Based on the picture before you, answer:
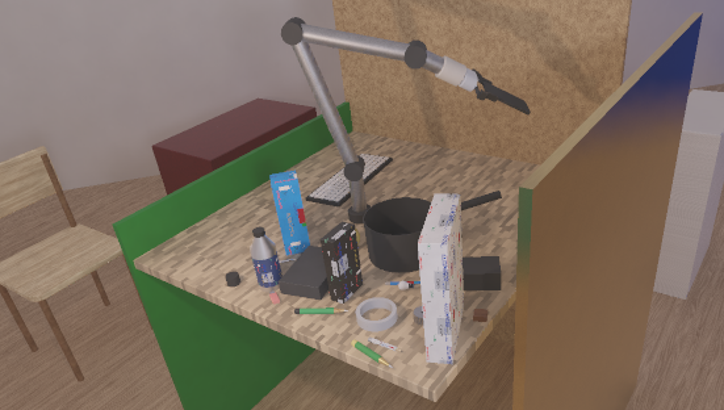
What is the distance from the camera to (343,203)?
1884 mm

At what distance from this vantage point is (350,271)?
143.1cm

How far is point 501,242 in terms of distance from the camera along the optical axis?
1.590 meters

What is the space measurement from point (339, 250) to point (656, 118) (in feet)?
2.579

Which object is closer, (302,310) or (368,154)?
(302,310)

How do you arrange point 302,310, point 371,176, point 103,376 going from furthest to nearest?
point 103,376 → point 371,176 → point 302,310

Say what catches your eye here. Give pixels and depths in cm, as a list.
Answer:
- box (306, 276): 148.5 cm
- bottle (266, 260): 146.7 cm

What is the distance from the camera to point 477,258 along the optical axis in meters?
1.448

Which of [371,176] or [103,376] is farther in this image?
[103,376]

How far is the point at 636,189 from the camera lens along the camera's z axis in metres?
1.352

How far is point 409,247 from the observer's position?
1479 millimetres

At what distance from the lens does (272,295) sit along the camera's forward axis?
148.4 cm

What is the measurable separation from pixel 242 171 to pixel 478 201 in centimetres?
84.1

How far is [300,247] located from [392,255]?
292 mm

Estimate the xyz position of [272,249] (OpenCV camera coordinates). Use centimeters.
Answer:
(-22.0, 10.9, 147.0)

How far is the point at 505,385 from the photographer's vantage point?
222.4 centimetres

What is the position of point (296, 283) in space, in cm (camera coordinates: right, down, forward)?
(-16.2, 19.4, 146.5)

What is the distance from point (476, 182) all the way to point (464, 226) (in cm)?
28.1
